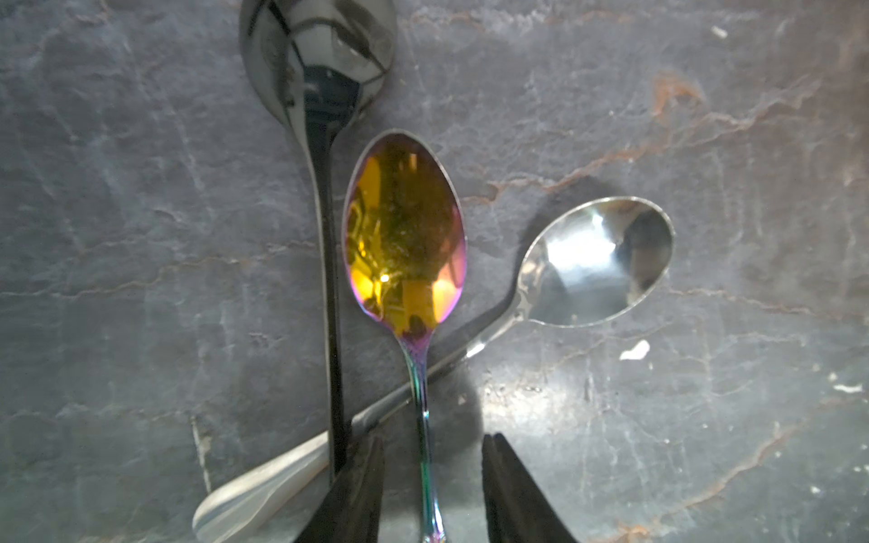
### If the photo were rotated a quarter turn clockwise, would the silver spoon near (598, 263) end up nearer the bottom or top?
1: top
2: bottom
2

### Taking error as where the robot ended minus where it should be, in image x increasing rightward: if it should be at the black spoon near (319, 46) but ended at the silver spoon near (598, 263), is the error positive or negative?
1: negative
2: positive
2

